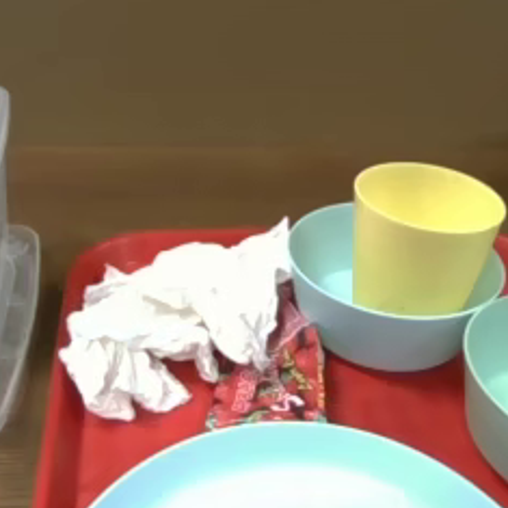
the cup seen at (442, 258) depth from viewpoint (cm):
33.6
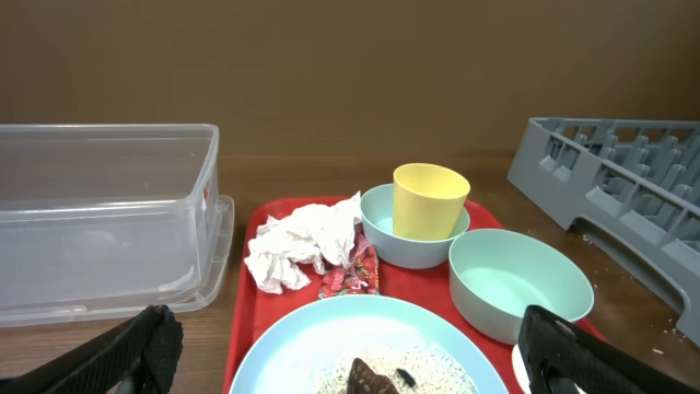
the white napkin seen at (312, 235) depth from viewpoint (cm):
36.4
